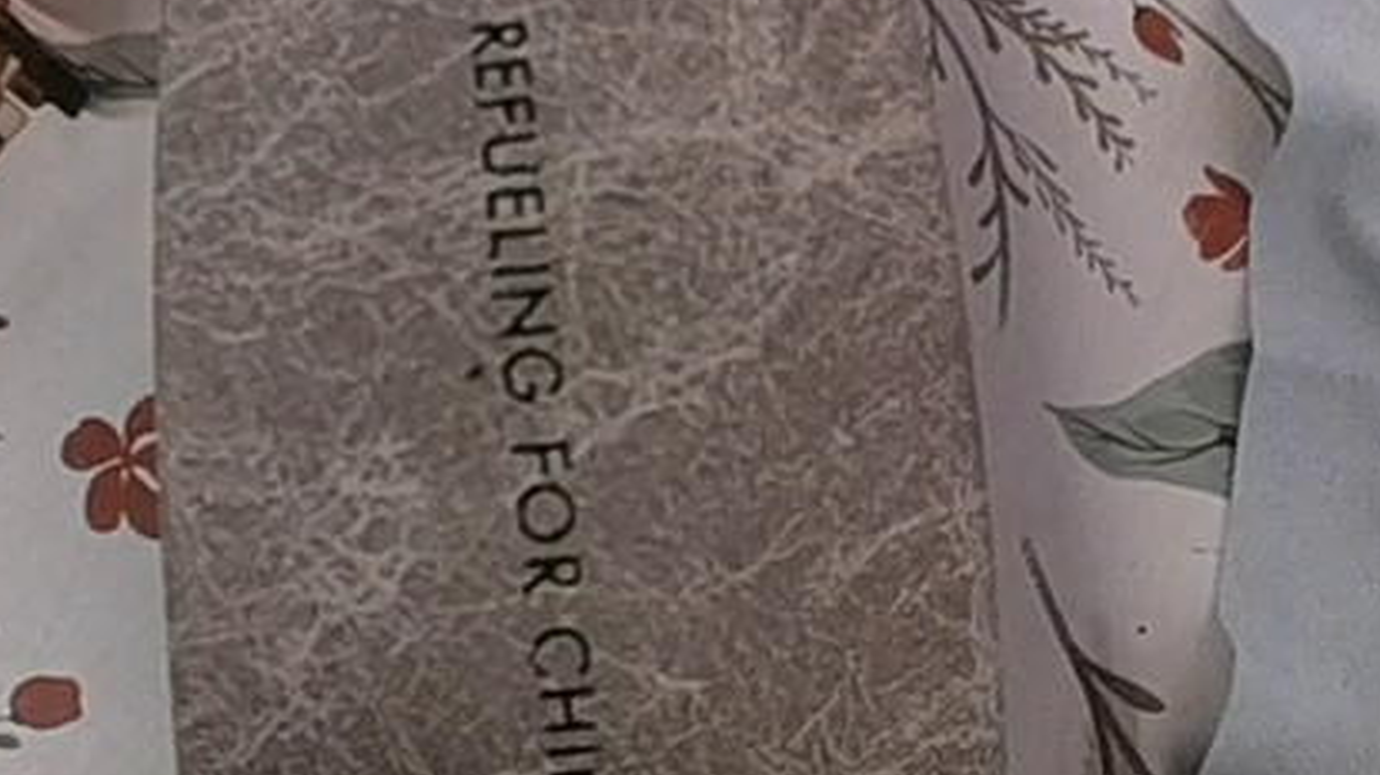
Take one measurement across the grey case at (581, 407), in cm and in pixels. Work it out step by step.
Actual size ≈ 6.3 cm
Edge pixels: (165, 434), (972, 382)
Size in pixels = sqrt((972 - 165)^2 + (434 - 382)^2) = 809 px
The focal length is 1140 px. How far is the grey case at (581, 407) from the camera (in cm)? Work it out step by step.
Depth = focal length * actual size / size in pixels = 1140 * 6.3 / 809 = 8.9 cm
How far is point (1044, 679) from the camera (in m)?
0.11
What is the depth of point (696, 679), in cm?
8.0
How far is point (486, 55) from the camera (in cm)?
8.9
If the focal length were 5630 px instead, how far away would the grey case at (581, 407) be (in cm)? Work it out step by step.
Depth = focal length * actual size / size in pixels = 5630 * 6.3 / 809 = 43.8 cm
